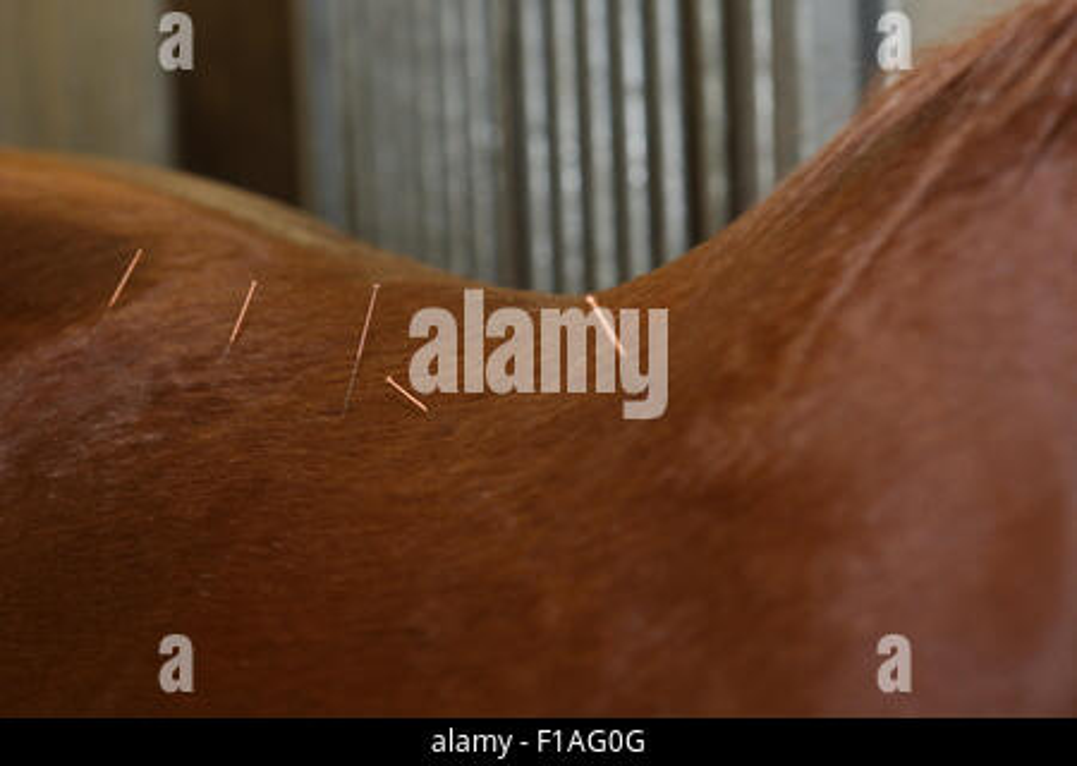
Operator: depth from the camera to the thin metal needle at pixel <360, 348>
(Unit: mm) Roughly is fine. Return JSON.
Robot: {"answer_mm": 894}
